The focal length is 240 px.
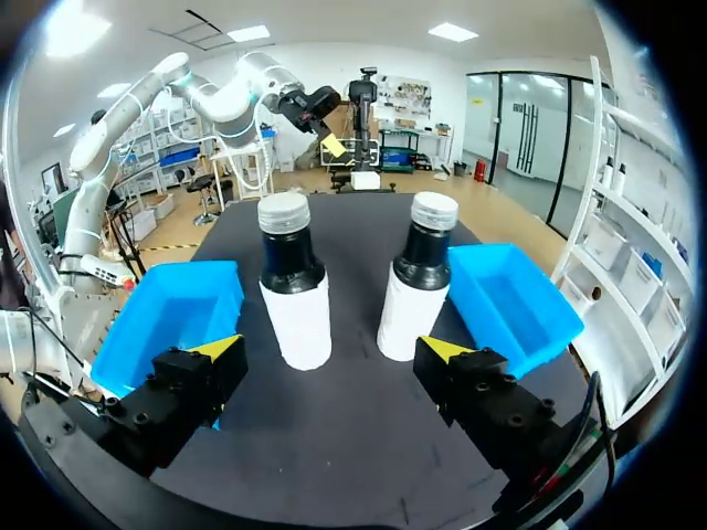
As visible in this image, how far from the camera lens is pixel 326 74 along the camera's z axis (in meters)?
3.106

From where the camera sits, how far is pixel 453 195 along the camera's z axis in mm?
2910

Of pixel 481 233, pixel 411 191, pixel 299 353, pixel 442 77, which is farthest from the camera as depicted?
pixel 442 77

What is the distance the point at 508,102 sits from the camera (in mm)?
2506

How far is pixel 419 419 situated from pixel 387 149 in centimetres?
406.1

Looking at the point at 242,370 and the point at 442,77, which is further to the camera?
the point at 442,77

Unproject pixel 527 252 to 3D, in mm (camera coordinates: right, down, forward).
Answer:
(1907, -66, 1833)

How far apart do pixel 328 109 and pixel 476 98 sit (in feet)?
15.888

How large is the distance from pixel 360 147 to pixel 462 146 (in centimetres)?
315.4

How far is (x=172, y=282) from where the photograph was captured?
31.4 centimetres

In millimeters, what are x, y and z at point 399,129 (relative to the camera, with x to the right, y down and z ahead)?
(1056, -2339, 3684)

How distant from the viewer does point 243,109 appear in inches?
15.75

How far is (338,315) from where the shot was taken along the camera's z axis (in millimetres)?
332

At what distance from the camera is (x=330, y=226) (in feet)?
1.811

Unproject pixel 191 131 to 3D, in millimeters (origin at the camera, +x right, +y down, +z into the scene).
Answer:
(-2477, -2108, 2871)

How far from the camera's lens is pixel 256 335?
11.65 inches

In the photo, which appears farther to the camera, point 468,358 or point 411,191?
point 411,191

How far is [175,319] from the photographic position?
0.968 feet

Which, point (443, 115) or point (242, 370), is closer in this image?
point (242, 370)

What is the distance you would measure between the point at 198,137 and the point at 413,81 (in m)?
3.969

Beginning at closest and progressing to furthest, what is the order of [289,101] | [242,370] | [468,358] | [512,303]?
[468,358] → [242,370] → [512,303] → [289,101]

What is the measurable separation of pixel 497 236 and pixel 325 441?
2.557 metres

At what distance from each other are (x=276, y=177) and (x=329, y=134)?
135.30 inches
